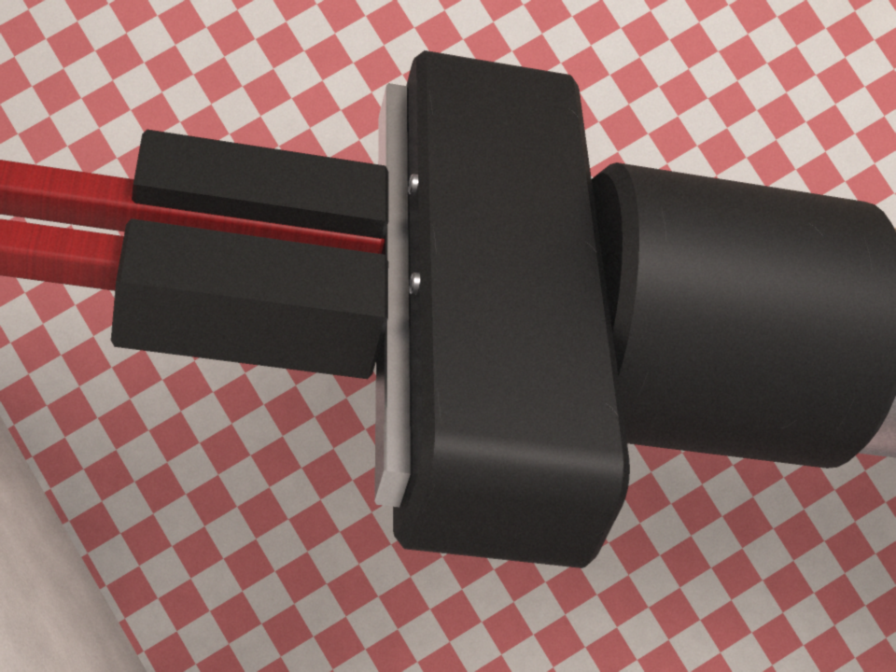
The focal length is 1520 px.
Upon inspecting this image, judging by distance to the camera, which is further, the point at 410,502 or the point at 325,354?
the point at 325,354

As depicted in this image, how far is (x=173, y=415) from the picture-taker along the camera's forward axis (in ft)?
1.600

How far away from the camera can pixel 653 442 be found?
0.367 m

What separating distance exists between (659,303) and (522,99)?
0.080 meters

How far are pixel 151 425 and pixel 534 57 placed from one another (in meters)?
0.175

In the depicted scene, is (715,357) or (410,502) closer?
(410,502)

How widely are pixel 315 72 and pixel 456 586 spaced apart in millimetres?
176

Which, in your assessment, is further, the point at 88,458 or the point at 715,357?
the point at 88,458

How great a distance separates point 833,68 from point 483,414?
0.253 m

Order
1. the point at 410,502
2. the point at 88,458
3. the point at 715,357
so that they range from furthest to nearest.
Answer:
the point at 88,458 > the point at 715,357 > the point at 410,502

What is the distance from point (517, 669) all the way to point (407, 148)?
0.181 m

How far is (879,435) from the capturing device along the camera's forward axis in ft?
1.213

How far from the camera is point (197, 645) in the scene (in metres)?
0.477

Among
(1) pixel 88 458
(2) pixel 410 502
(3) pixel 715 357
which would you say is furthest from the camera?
(1) pixel 88 458

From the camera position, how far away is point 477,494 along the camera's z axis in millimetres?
312

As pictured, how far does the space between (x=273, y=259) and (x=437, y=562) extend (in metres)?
0.169

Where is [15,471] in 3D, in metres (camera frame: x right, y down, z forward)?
(-0.131, 0.041, 0.459)

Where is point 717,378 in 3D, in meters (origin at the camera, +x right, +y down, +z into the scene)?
(0.062, 0.010, 0.348)

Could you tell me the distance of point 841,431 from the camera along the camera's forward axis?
14.17 inches

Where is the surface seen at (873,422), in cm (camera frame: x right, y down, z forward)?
(10.0, 2.0, 35.8)

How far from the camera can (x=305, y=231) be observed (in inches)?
14.25

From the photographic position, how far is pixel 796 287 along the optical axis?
0.348 m

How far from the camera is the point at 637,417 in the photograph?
35.5 centimetres
